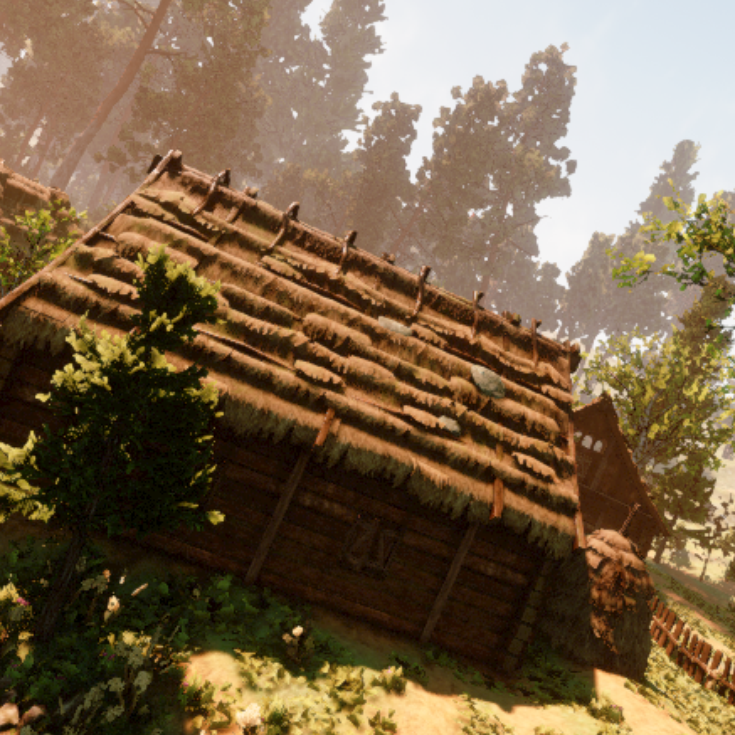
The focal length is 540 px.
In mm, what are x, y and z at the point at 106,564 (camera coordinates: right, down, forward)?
(-4824, 3685, 10737)

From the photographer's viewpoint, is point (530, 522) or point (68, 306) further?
point (530, 522)

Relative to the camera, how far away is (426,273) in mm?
15292

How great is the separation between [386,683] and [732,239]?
12551 mm

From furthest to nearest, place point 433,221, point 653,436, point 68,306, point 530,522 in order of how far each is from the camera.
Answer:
point 433,221 → point 653,436 → point 530,522 → point 68,306

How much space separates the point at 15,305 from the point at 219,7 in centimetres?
6092

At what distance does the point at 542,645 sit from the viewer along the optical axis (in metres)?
13.3

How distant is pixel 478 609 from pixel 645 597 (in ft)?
15.1

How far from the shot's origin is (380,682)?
989 centimetres

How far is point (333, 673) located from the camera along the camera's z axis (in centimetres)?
986

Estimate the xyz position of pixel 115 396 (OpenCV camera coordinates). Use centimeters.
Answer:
(-350, 39, 800)

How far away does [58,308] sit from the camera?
10.8m

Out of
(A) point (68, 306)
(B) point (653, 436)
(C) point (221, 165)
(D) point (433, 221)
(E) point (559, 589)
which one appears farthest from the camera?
(D) point (433, 221)

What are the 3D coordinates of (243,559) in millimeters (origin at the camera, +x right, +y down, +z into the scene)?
(-2495, 3936, 11475)

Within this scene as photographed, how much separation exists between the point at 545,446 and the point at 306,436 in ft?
19.1

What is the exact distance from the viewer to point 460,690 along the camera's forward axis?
34.6 feet

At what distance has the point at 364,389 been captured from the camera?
1219 centimetres

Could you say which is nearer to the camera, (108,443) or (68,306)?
(108,443)

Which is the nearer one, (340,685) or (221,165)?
(340,685)

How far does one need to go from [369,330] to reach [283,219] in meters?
3.93

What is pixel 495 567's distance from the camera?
469 inches

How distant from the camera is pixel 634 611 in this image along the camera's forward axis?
12681 millimetres

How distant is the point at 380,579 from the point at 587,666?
5485 millimetres
